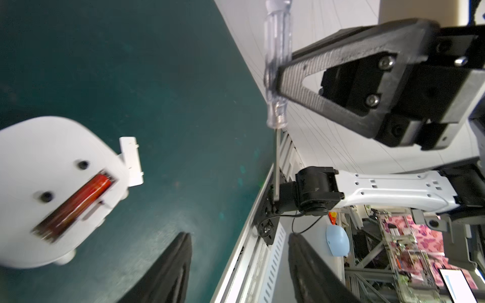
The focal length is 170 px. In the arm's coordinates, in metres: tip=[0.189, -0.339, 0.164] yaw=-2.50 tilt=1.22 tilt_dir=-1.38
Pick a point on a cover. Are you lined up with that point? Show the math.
Cover: at (131, 159)
Spot straight below the gripper: (131, 249)
Offset right in the picture ≈ -0.028 m
Offset up in the picture ≈ 0.087 m
Picture right, in the arm's axes = (cos(yaw), sin(yaw)) = (cos(-2.50), sin(-2.50)) = (-0.801, -0.598)
Picture up, in the arm's axes = (-sin(yaw), cos(yaw)) = (0.598, -0.801)
Move = offset right × picture right + offset up × picture up = -0.028 × (-0.801, -0.598) + 0.087 × (0.598, -0.801) = (0.074, -0.053) m
Target = tip + move = (0.189, -0.339) + (0.074, -0.053) = (0.263, -0.392) m
Distance to move = √(0.074² + (-0.053)²) = 0.091 m
Lined up (within 0.02 m)? 0.091 ≥ 0.02, so no
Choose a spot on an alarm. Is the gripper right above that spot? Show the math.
Alarm: at (39, 162)
Spot straight below the gripper: (131, 249)
Offset right in the picture ≈ -0.092 m
Offset up in the picture ≈ 0.049 m
Picture right, in the arm's axes = (cos(yaw), sin(yaw)) = (cos(-2.50), sin(-2.50)) = (-0.801, -0.598)
Picture up, in the arm's axes = (-sin(yaw), cos(yaw)) = (0.598, -0.801)
Move = offset right × picture right + offset up × picture up = -0.092 × (-0.801, -0.598) + 0.049 × (0.598, -0.801) = (0.103, 0.016) m
Target = tip + move = (0.189, -0.339) + (0.103, 0.016) = (0.292, -0.323) m
Distance to move = √(0.103² + 0.016²) = 0.104 m
Lined up (within 0.02 m)? 0.104 ≥ 0.02, so no
